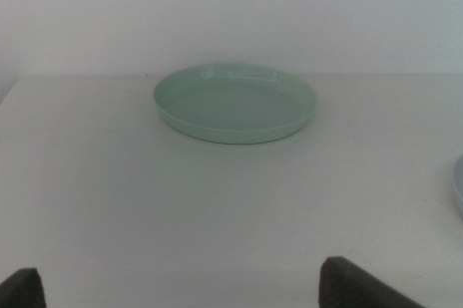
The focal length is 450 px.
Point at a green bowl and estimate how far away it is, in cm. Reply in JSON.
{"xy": [230, 104], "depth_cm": 54.5}
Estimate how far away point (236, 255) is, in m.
0.329
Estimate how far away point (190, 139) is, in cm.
48.1
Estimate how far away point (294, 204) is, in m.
0.380
